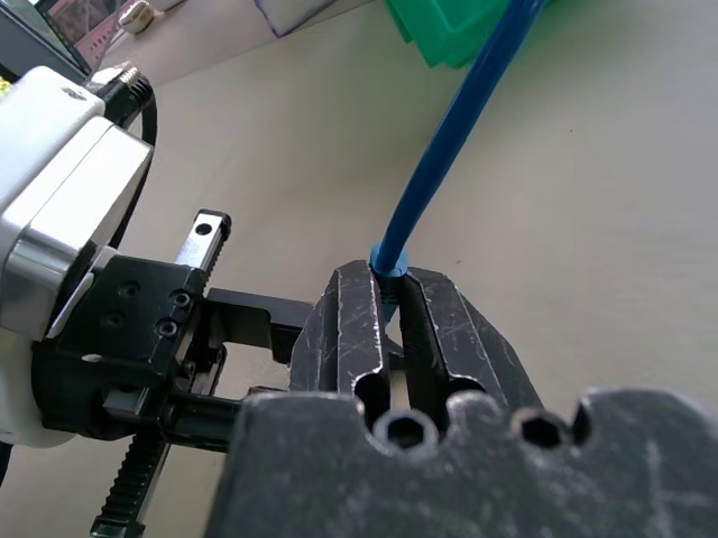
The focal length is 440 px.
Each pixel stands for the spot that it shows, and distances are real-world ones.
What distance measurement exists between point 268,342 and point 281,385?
38 millimetres

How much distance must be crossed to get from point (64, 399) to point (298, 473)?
10.5 cm

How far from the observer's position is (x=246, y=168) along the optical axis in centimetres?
28.9

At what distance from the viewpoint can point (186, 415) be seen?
128 mm

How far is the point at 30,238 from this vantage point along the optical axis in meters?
0.079

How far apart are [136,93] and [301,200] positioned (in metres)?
0.123

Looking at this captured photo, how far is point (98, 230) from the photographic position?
3.54 inches

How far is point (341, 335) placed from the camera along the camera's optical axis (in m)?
0.070

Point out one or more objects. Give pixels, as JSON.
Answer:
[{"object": "blue cable", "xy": [450, 145]}]

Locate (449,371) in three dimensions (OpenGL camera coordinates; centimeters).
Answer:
(1.4, -1.5, -6.5)

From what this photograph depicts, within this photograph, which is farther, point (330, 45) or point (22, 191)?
point (330, 45)

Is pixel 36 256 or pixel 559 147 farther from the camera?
pixel 559 147

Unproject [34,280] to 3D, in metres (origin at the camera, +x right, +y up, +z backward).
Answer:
(-0.059, -0.003, -0.081)

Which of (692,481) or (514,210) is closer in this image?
(692,481)

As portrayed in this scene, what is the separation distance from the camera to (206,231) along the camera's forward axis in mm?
148

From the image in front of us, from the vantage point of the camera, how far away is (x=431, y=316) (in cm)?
7.6

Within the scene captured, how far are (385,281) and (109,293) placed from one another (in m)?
0.077

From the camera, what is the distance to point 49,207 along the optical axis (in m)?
0.083
